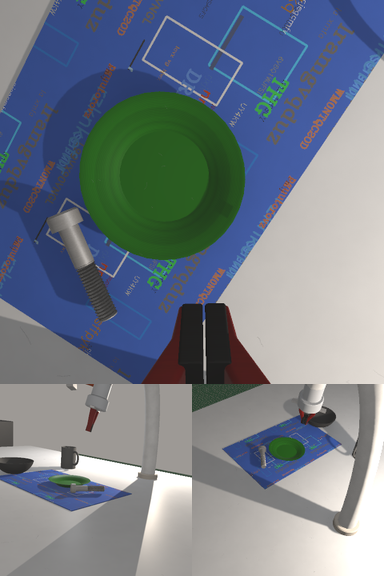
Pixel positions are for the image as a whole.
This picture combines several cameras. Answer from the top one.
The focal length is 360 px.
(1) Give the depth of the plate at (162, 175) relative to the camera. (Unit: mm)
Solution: It's 348 millimeters away.
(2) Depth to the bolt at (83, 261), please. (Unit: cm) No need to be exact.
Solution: I'd say 35 centimeters.
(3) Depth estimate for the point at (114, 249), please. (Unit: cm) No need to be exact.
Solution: Roughly 37 centimeters from the viewpoint.
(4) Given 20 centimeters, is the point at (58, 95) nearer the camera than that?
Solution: No.
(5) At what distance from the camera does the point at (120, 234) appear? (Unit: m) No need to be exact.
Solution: Roughly 0.35 meters from the viewpoint.
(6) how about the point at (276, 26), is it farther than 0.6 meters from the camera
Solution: No.
